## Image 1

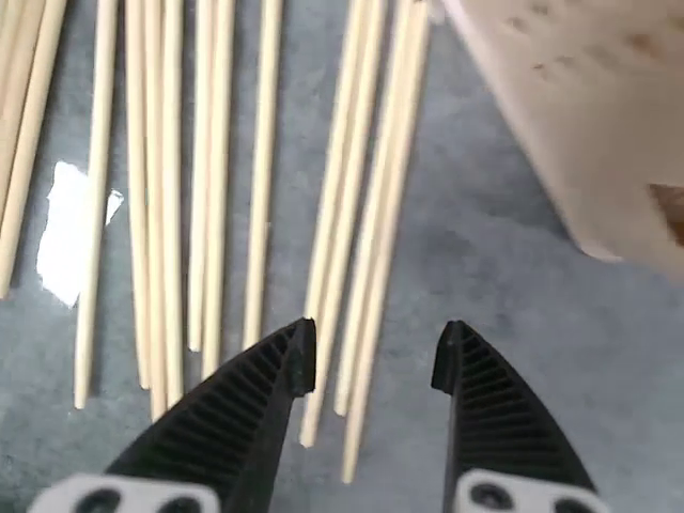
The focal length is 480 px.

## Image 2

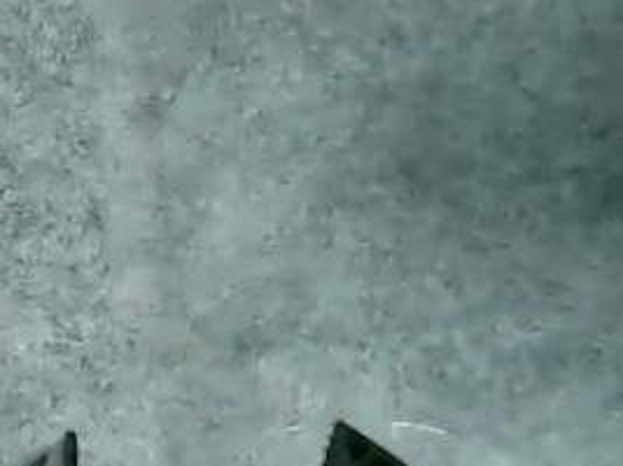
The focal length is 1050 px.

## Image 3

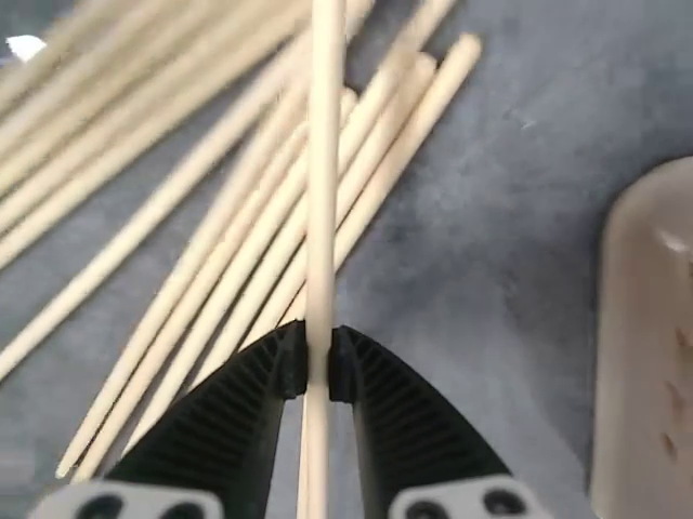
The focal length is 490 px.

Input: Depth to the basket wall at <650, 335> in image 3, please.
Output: Depth: 120 mm.
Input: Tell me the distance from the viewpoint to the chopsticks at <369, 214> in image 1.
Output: It's roughly 186 mm from the lens.
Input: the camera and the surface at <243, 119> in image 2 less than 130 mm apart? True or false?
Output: False
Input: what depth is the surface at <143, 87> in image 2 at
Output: 193 mm from the camera.
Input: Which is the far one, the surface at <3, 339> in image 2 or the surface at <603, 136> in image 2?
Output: The surface at <3, 339> in image 2, it's more distant.
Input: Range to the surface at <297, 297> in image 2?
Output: It's roughly 187 mm from the lens.
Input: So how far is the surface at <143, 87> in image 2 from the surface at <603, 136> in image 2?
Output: ~79 mm
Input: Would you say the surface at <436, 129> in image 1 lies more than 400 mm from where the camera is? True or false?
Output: False
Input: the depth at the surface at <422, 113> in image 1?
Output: The camera is 181 mm from the surface at <422, 113> in image 1.
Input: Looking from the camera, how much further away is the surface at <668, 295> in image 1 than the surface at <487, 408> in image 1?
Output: The surface at <668, 295> in image 1 is farther by 108 mm.
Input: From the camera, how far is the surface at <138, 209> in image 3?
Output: The camera is 132 mm from the surface at <138, 209> in image 3.
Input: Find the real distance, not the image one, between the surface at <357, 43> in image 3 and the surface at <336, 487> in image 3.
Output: I get 154 mm.
